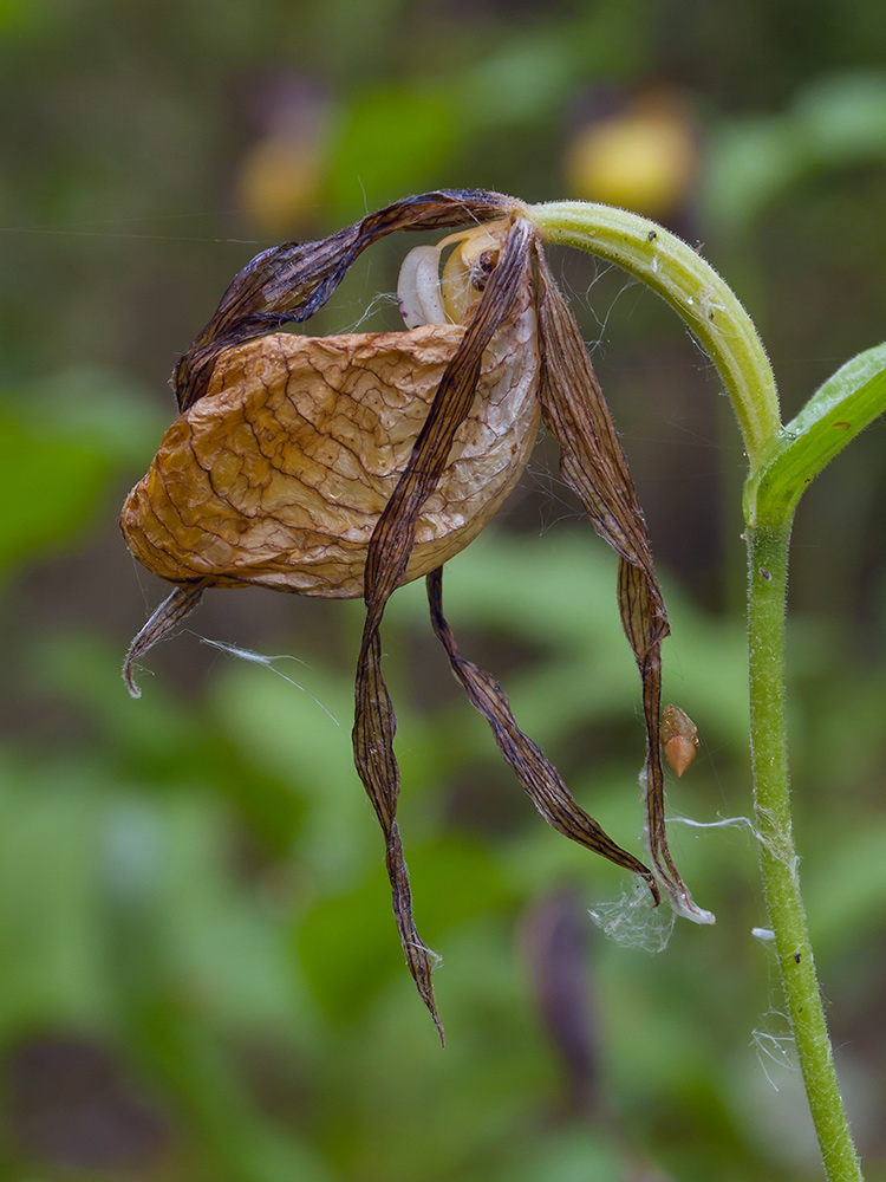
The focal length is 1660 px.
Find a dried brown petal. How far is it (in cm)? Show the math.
Pixel: (395, 567)
Endpoints: (442, 1034), (519, 219)
Size in pixels = √((519 − 442)² + (1034 − 219)²) = 819 px
Actual size ≈ 5.2 cm
Distance from the camera = focal length × actual size ÷ size in pixels = 1660 × 5.2 ÷ 819 = 10.5 cm
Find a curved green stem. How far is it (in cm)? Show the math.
Pixel: (682, 296)
Endpoints: (580, 201), (779, 430)
Size in pixels = √((779 − 580)² + (430 − 201)²) = 303 px
Actual size ≈ 1.9 cm
Distance from the camera = focal length × actual size ÷ size in pixels = 1660 × 1.9 ÷ 303 = 10.4 cm
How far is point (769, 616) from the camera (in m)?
0.099
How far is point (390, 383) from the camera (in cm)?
10.6
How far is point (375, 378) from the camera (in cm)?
10.6
